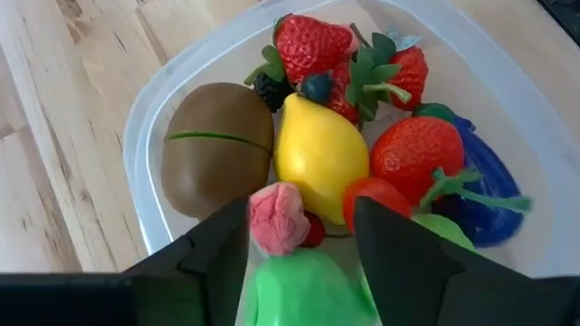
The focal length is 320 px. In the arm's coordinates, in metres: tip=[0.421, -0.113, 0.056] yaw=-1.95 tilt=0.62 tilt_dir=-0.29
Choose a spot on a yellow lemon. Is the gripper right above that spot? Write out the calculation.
Yellow lemon: pixel (321, 154)
Where the gripper would land: (308, 217)
Offset right in the image ≈ 0.006 m
Offset up in the image ≈ 0.025 m
Image right, in the arm's axes = (cos(yaw), sin(yaw)) = (cos(-1.95), sin(-1.95)) = (-0.370, -0.929)
Image up, in the arm's axes = (-sin(yaw), cos(yaw)) = (0.929, -0.370)
Move = offset right * image right + offset up * image up = 0.006 * (-0.370, -0.929) + 0.025 * (0.929, -0.370) = (0.021, -0.015) m
New position = tip + move = (0.421, -0.113) + (0.021, -0.015) = (0.442, -0.128) m
Distance to move = sqrt(0.021^2 + (-0.015)^2) = 0.026 m
Lined up (within 0.02 m)? 0.026 >= 0.02, so no
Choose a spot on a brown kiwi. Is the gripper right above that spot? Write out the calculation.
Brown kiwi: pixel (216, 149)
Where the gripper would land: (308, 217)
Offset right in the image ≈ -0.036 m
Offset up in the image ≈ 0.028 m
Image right, in the arm's axes = (cos(yaw), sin(yaw)) = (cos(-1.95), sin(-1.95)) = (-0.370, -0.929)
Image up, in the arm's axes = (-sin(yaw), cos(yaw)) = (0.929, -0.370)
Move = offset right * image right + offset up * image up = -0.036 * (-0.370, -0.929) + 0.028 * (0.929, -0.370) = (0.039, 0.023) m
New position = tip + move = (0.421, -0.113) + (0.039, 0.023) = (0.460, -0.090) m
Distance to move = sqrt(0.039^2 + 0.023^2) = 0.045 m
Lined up (within 0.02 m)? 0.045 >= 0.02, so no
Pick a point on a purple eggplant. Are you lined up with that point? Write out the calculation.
Purple eggplant: pixel (483, 174)
Where the gripper would land: (308, 217)
Offset right in the image ≈ 0.075 m
Offset up in the image ≈ 0.018 m
Image right, in the arm's axes = (cos(yaw), sin(yaw)) = (cos(-1.95), sin(-1.95)) = (-0.370, -0.929)
Image up, in the arm's axes = (-sin(yaw), cos(yaw)) = (0.929, -0.370)
Move = offset right * image right + offset up * image up = 0.075 * (-0.370, -0.929) + 0.018 * (0.929, -0.370) = (-0.011, -0.076) m
New position = tip + move = (0.421, -0.113) + (-0.011, -0.076) = (0.410, -0.189) m
Distance to move = sqrt((-0.011)^2 + (-0.076)^2) = 0.077 m
Lined up (within 0.02 m)? 0.077 >= 0.02, so no
